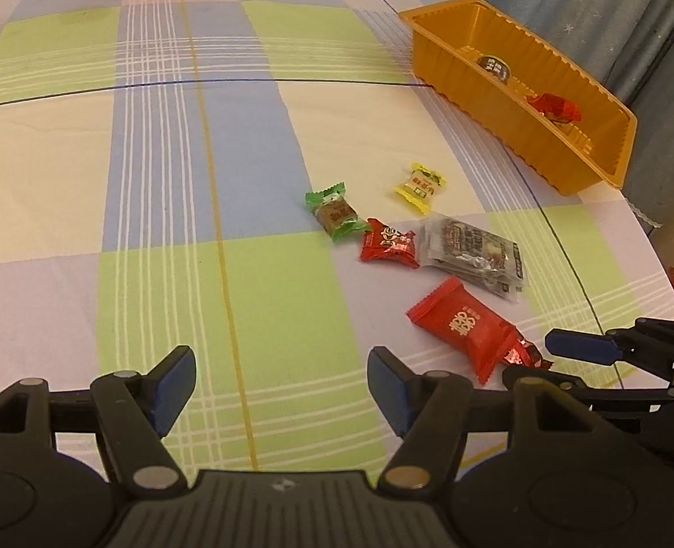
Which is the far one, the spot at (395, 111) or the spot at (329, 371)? the spot at (395, 111)
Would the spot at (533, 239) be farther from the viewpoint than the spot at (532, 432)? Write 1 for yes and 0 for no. 1
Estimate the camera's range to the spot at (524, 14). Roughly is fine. around 81 centimetres
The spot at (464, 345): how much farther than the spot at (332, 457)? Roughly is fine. around 4 centimetres
